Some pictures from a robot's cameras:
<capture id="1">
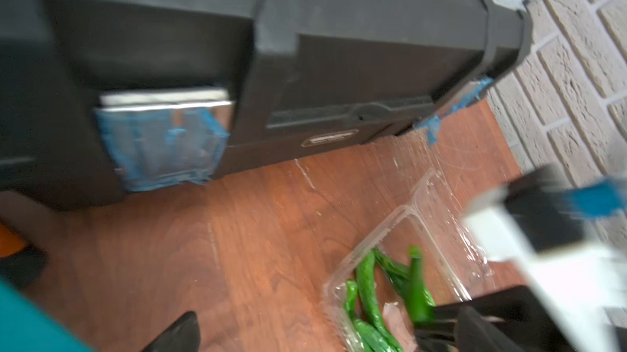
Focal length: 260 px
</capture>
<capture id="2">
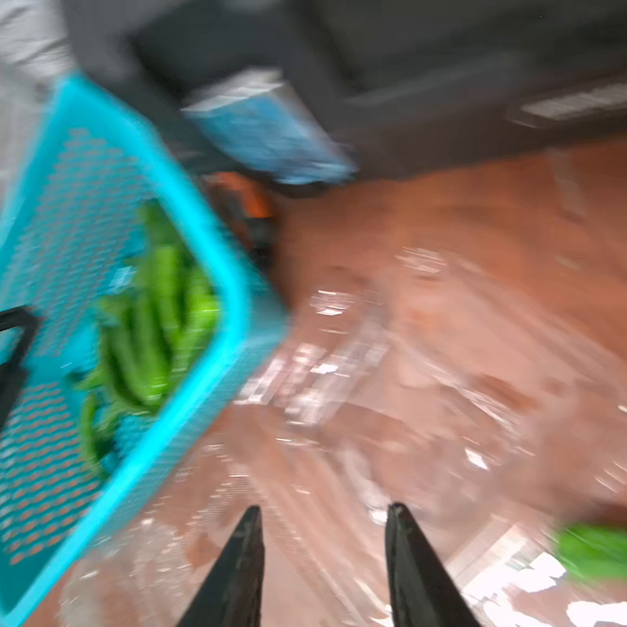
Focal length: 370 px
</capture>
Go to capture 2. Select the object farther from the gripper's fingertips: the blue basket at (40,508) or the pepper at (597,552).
the blue basket
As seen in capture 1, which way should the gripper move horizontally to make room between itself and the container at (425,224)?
left
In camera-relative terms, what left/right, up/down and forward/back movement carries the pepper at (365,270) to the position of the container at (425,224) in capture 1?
right: 9cm; up: 3cm; forward: 7cm
